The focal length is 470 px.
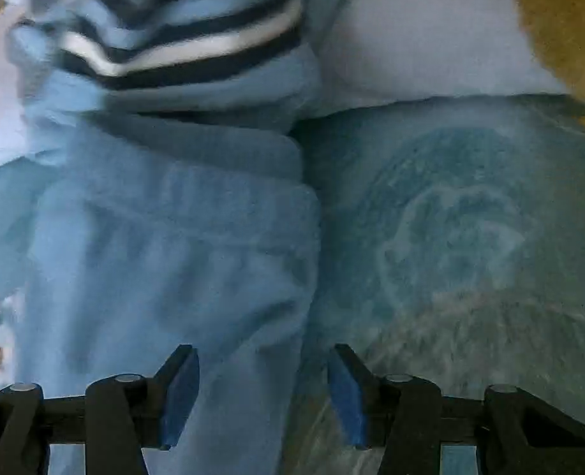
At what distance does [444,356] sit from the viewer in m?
0.149

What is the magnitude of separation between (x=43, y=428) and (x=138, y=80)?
0.122m

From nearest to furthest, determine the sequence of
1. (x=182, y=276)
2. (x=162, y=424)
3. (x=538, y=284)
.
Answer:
(x=162, y=424), (x=538, y=284), (x=182, y=276)

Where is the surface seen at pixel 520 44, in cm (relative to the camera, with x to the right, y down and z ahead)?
(9.1, -7.6, 16.3)

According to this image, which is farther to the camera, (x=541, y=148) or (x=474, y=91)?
(x=474, y=91)

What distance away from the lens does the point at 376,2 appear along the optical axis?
0.173 meters

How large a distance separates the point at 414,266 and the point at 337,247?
3.2 cm

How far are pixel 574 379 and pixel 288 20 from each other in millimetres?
153

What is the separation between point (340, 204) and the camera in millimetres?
193

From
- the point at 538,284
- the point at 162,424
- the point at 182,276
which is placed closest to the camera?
the point at 162,424

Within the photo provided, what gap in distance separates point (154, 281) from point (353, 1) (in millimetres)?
132

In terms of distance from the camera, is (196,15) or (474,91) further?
(474,91)

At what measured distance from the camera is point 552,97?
0.539 feet

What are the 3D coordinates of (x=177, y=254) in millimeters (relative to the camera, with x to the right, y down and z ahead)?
(-40, 6, 164)

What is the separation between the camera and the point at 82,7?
0.155 m

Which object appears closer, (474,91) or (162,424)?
(162,424)

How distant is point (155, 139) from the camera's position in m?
0.162

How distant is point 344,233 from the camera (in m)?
0.187

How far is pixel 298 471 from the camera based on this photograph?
15.3 centimetres

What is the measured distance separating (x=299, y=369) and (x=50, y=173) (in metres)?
0.263

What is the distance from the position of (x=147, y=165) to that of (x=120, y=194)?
1.4cm

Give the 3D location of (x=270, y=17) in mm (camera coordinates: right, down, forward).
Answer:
(-7, -77, 155)

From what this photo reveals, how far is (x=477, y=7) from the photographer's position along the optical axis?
0.526 ft
